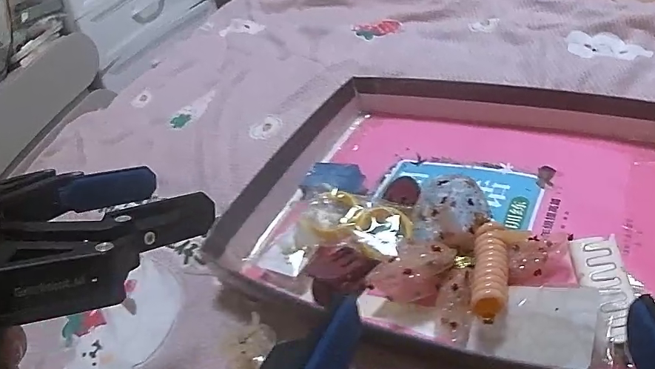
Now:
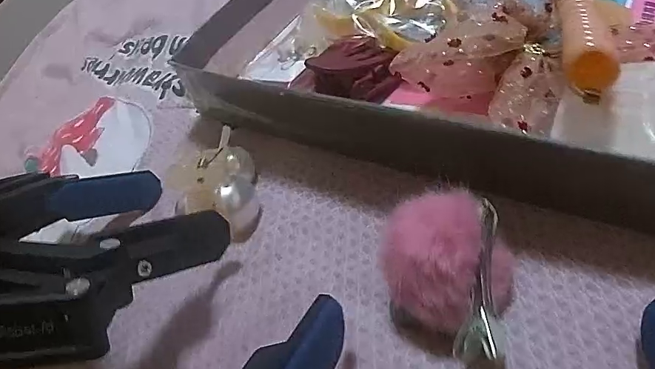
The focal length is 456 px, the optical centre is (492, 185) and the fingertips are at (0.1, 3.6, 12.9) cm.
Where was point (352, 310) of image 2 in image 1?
out of view
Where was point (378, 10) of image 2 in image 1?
[353, 226]
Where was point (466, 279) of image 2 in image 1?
out of view
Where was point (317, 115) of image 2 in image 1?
[319, 318]
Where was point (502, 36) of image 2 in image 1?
[439, 262]
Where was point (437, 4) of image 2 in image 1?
[395, 220]
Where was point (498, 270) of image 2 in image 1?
out of view
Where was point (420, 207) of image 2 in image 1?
out of view
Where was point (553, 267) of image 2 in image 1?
out of view
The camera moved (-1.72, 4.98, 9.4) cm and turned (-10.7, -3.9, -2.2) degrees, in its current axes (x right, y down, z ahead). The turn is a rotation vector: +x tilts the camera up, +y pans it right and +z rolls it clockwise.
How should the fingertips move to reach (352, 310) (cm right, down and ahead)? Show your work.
Same point in image 1: out of view, so can't triangulate
Depth by eye ≈ 13.7 cm
Right of the camera ≈ -4.5 cm
Down from the camera ≈ 4.0 cm
Offset = (right, down, depth) − fingertips = (-4.5, 4.0, 13.7) − (0.1, 3.6, 12.9) = (-4.6, 0.4, 0.8) cm
If I closed now, would that point be between the fingertips? maybe
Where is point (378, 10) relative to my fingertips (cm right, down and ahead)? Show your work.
Same point in image 1: (353, 226)
Lens distortion: too large to triangulate
Depth by eye ≈ 19.5 cm
Right of the camera ≈ -5.3 cm
Down from the camera ≈ -8.1 cm
Offset = (right, down, depth) − fingertips = (-5.3, -8.1, 19.5) − (0.1, 3.6, 12.9) = (-5.4, -11.7, 6.6) cm
If I closed now, would that point be between the fingertips? no
